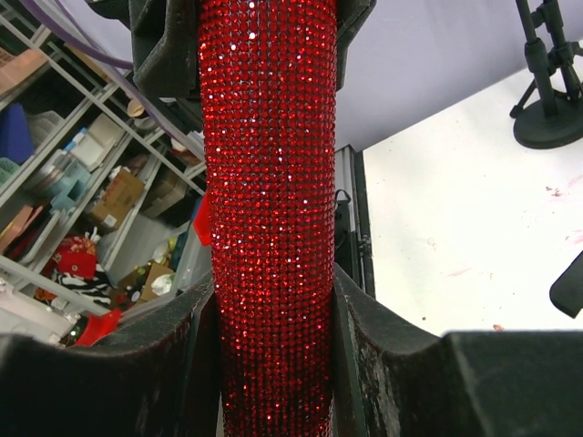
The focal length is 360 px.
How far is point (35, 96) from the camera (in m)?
2.044
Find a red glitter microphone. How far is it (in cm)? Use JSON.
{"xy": [266, 52], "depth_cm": 8.4}
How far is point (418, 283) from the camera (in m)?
0.541
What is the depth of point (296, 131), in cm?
9.0
